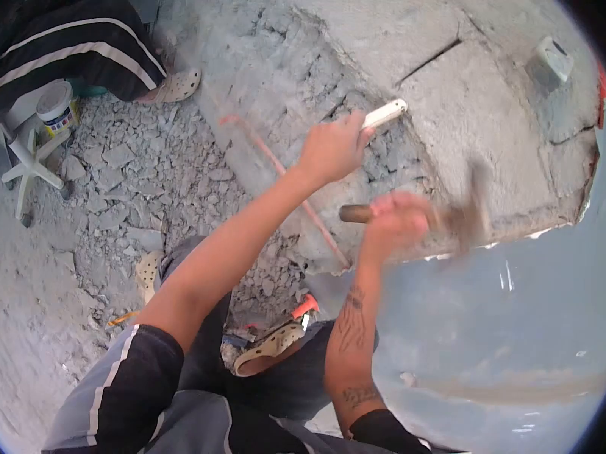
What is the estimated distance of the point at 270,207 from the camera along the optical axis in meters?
0.309

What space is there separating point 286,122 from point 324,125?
0.826ft

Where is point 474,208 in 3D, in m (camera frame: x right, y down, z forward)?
(0.164, -0.019, 0.178)

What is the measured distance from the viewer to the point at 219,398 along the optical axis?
0.239 metres

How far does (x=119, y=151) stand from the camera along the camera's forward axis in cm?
58.0

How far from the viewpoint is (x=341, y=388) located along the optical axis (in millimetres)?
306

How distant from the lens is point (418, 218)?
0.809 ft

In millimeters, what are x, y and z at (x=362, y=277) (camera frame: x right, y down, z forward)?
(91, 76, 341)

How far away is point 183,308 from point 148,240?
52.8cm

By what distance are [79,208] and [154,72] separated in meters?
0.520

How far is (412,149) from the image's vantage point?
37.7cm

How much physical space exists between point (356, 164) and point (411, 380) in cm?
79.3

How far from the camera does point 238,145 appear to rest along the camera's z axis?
69.0 cm

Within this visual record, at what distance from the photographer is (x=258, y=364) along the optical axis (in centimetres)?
62.9

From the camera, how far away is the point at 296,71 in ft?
1.469

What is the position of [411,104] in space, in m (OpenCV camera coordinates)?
(0.177, -0.197, 0.308)

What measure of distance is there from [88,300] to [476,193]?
0.922m

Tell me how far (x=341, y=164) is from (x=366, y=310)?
22.6cm
